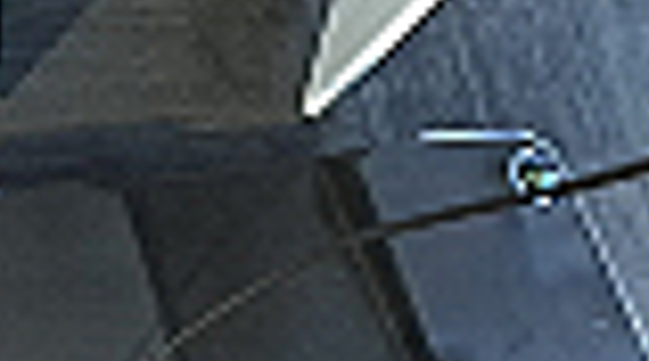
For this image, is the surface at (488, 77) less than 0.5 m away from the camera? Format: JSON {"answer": false}
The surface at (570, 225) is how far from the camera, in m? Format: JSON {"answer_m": 0.687}
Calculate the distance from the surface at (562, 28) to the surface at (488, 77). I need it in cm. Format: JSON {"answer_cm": 20.5}
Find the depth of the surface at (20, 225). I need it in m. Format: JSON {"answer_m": 0.484}
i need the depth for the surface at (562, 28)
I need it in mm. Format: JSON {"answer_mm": 1203}
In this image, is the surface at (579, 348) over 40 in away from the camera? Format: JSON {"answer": false}
